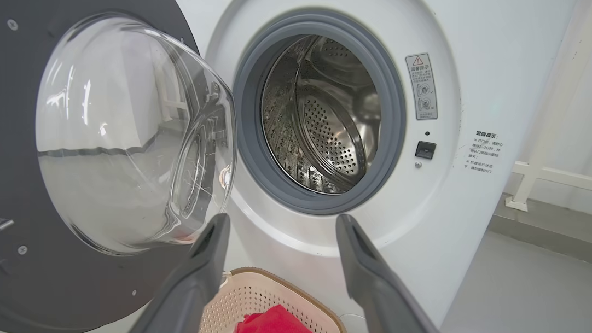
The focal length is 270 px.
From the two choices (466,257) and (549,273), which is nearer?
(466,257)

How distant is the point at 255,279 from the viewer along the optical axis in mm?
570

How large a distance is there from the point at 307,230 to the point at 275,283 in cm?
14.2

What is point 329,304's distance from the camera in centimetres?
52.0

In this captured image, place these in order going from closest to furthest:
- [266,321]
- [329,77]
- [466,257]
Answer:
[466,257]
[266,321]
[329,77]

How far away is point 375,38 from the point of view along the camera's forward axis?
35.8 cm

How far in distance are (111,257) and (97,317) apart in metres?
0.07

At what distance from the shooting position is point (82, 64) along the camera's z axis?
204mm

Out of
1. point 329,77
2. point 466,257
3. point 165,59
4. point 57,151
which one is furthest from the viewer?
point 329,77

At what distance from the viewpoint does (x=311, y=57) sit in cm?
69.6

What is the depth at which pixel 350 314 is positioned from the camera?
0.49m

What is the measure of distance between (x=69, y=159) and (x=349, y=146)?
66.8cm

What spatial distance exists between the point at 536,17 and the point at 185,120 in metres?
0.37

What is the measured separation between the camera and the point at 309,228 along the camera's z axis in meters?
0.52

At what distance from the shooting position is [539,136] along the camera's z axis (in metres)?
0.91

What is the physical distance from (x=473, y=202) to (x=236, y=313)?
0.50 metres

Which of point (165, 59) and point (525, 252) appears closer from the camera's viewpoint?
point (165, 59)

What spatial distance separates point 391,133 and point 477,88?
0.11 metres

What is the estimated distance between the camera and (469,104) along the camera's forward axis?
1.025 ft

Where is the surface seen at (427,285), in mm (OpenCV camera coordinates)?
(192, 176, 401)

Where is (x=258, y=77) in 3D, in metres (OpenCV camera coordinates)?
(-0.073, -0.168, 0.511)

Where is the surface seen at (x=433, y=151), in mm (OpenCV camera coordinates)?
(176, -20, 362)

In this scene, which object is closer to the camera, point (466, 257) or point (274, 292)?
point (466, 257)
